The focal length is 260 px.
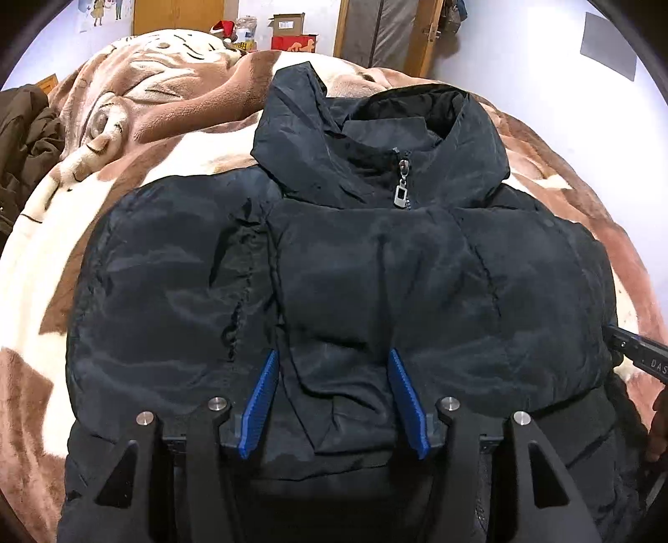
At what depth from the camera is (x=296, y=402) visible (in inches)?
4.04

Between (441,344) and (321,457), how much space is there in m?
0.074

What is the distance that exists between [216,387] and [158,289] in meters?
0.059

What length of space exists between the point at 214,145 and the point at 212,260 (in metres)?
0.250

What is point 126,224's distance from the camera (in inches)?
4.65

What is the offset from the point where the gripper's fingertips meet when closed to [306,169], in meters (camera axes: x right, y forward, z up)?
(-0.019, 0.059, 0.129)

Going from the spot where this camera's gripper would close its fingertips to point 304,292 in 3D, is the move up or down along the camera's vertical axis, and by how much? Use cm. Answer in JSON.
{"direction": "up", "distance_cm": 3.3}

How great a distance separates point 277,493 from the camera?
0.079 meters

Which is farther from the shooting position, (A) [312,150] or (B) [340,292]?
(A) [312,150]

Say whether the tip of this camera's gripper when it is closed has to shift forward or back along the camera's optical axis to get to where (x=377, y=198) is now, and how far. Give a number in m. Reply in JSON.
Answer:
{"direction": "forward", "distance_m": 0.061}

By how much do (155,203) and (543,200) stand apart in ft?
1.617

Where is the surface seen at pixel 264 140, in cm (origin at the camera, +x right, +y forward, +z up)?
(-6.1, 20.8, 13.9)

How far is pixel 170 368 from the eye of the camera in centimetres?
10.0

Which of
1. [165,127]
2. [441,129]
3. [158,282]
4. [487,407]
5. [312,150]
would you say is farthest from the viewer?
[165,127]

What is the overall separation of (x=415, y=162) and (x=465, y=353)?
17.1 centimetres

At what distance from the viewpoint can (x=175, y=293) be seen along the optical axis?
0.113 meters

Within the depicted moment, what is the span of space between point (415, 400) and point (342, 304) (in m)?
0.051

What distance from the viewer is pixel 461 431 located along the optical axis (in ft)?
0.196

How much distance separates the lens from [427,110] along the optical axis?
264 millimetres

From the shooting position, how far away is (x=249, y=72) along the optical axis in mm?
333

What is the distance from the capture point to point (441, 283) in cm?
11.6

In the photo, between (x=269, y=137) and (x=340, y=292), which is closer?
(x=340, y=292)

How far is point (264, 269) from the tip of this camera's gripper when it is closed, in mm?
56

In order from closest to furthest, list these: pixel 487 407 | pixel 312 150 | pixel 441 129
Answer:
pixel 487 407 < pixel 312 150 < pixel 441 129

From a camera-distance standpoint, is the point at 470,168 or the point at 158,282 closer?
the point at 158,282

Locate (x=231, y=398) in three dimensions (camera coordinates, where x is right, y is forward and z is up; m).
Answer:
(-0.033, 0.077, -0.038)

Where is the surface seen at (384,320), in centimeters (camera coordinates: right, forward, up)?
(2.4, 11.1, -1.5)
